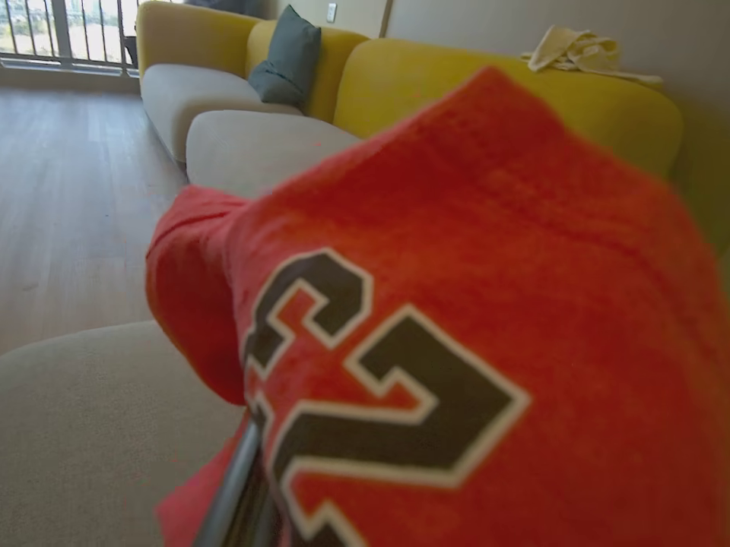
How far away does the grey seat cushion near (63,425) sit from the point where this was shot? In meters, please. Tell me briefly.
The distance between the lens and the grey seat cushion near (63,425) is 0.25 m.
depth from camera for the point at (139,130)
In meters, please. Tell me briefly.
The distance between the lens and the point at (139,130) is 1.85 m.
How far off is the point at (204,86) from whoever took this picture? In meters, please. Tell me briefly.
The point at (204,86) sits 1.45 m from the camera.
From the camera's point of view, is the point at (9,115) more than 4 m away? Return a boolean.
false
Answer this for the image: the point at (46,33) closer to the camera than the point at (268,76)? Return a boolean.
false
